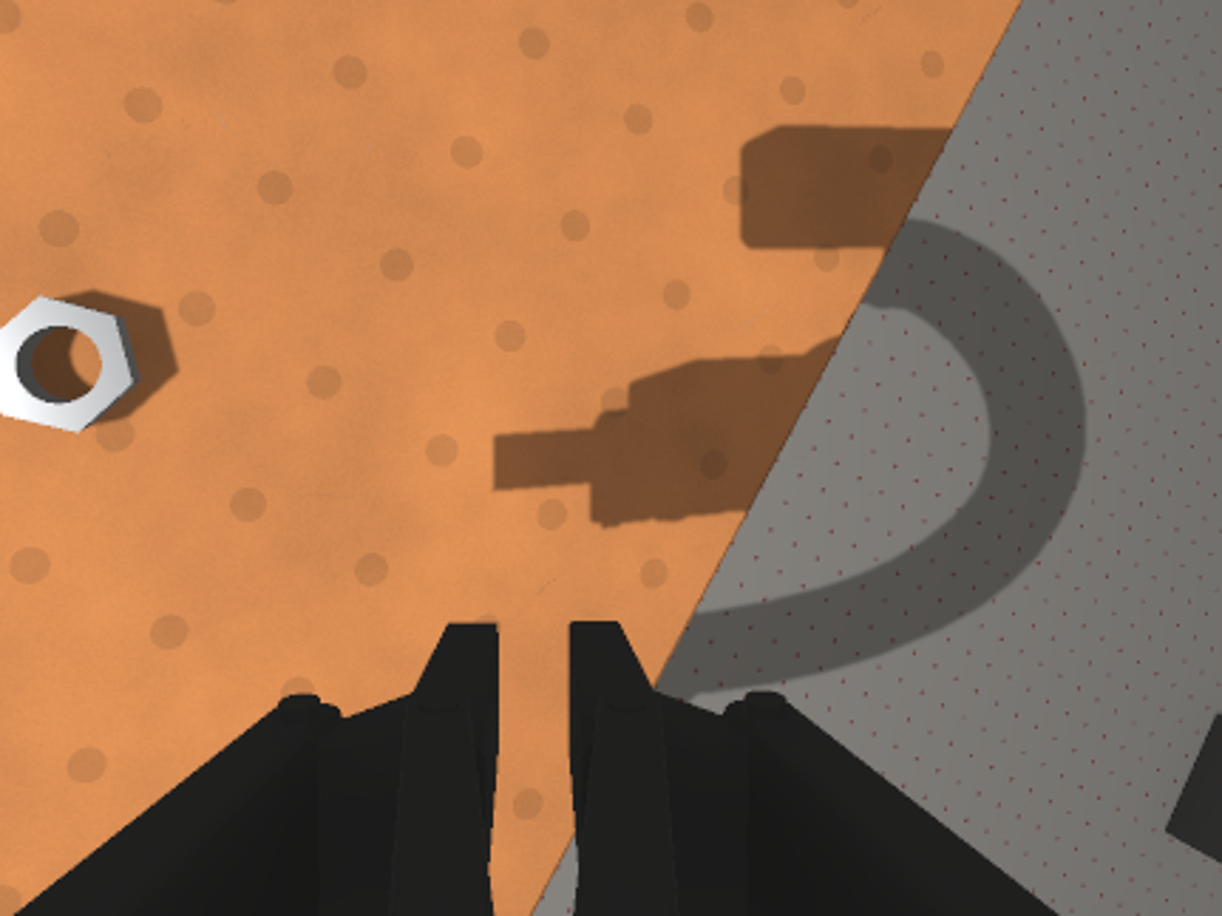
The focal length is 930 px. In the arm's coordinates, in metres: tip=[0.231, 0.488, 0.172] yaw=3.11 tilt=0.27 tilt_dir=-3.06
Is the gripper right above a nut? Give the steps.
Nut: pixel (24, 381)
Going straight down, the gripper lands at: (426, 543)
Offset right in the image: about -0.086 m
Offset up in the image: about 0.042 m
Image right, in the arm's axes = (cos(yaw), sin(yaw)) = (cos(3.11), sin(3.11)) = (-1.000, 0.032)
Image up, in the arm's axes = (-sin(yaw), cos(yaw)) = (-0.032, -1.000)
Move = offset right * image right + offset up * image up = -0.086 * (-1.000, 0.032) + 0.042 * (-0.032, -1.000) = (0.085, -0.045) m
New position = tip + move = (0.231, 0.488) + (0.085, -0.045) = (0.316, 0.443) m
Distance to move = sqrt(0.085^2 + (-0.045)^2) = 0.096 m
Lined up (within 0.02 m)? 0.096 >= 0.02, so no
